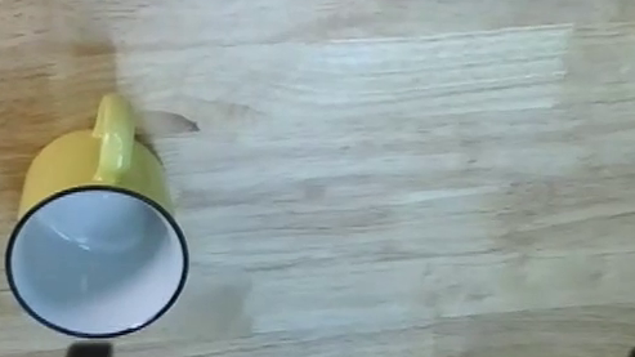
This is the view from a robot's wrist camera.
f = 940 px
Question: Guess how far the cup at pixel (x=95, y=244) is from the lens. Give it in cm. Number only.
Answer: 57.0

Question: Would the cup at pixel (x=95, y=244) make it through a 4 cm-wide passage?
Answer: no

